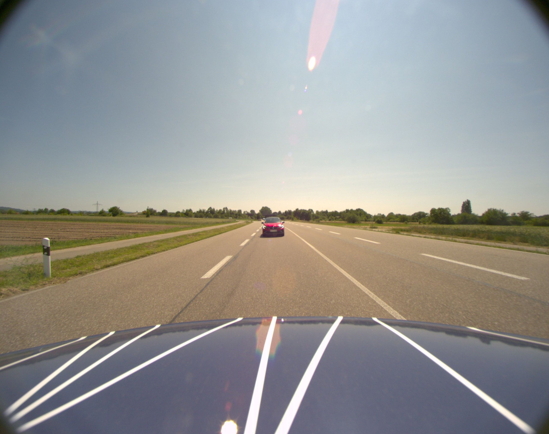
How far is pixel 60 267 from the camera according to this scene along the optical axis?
7.17 meters

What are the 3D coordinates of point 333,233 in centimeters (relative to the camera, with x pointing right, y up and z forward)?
(540, -155, 1771)

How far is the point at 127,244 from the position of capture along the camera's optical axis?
1360 cm

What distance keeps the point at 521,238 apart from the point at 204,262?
76.5 ft

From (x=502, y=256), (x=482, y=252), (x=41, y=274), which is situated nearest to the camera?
(x=41, y=274)

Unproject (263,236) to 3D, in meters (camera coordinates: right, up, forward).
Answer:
(-0.88, -1.63, 15.86)

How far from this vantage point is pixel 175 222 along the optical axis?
2083 inches

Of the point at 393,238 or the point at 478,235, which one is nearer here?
the point at 393,238

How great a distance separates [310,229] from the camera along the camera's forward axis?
24.1 meters

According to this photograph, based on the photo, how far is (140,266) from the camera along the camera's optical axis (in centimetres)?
741

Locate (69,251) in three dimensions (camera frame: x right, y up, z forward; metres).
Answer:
(-11.39, -1.93, 10.83)

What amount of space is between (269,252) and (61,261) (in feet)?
29.0

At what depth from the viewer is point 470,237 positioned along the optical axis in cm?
1901

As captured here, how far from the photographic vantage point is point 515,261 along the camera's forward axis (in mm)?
6438

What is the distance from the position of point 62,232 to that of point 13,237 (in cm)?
570

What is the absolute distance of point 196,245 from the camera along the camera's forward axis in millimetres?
12630

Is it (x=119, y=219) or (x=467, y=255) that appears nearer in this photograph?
(x=467, y=255)

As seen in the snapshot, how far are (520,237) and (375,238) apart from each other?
41.4ft

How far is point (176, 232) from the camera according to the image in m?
23.4

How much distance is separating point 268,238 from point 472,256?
1152 cm

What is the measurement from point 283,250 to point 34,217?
3452 inches

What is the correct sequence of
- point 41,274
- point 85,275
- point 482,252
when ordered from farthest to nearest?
1. point 482,252
2. point 41,274
3. point 85,275

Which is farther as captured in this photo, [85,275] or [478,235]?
[478,235]
